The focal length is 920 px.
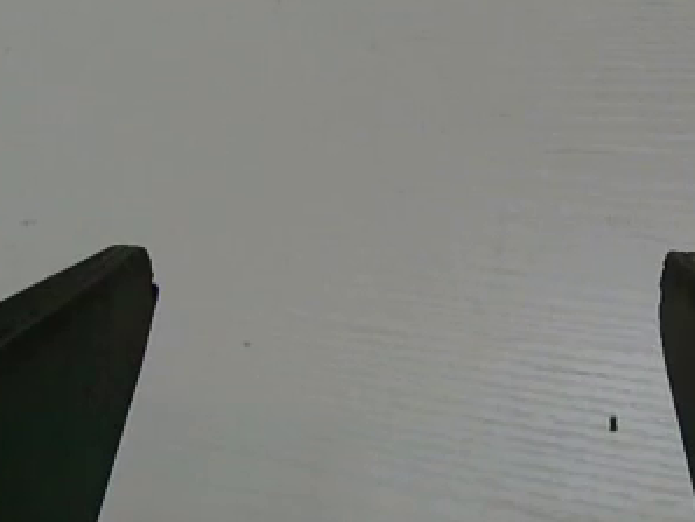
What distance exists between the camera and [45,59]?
316 mm

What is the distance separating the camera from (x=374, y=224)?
0.26 meters

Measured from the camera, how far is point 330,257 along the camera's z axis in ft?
0.84

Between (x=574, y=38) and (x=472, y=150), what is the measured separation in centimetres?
4.9

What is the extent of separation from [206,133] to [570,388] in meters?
0.14

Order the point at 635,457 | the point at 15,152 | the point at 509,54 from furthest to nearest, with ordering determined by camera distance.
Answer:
the point at 15,152
the point at 509,54
the point at 635,457

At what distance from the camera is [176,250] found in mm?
269

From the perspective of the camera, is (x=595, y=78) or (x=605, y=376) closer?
(x=605, y=376)

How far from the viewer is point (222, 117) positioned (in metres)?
0.29

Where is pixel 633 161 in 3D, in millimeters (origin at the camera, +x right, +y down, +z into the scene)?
(79, -27, 246)

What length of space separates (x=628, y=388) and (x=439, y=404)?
0.05m

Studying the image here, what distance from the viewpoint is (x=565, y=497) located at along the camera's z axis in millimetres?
215

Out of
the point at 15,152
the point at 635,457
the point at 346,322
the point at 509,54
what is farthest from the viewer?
the point at 15,152

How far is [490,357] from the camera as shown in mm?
233

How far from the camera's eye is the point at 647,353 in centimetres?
22.4

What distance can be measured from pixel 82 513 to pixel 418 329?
0.12 m

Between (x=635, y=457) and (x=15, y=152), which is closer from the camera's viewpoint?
(x=635, y=457)

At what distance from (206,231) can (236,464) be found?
0.07m

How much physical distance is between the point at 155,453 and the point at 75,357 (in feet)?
0.41

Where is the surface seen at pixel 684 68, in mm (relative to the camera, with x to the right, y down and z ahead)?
(98, -56, 255)

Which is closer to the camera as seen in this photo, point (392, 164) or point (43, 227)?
point (392, 164)

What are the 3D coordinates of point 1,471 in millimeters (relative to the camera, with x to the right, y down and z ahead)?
(-38, 23, 107)

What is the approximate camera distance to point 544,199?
248mm
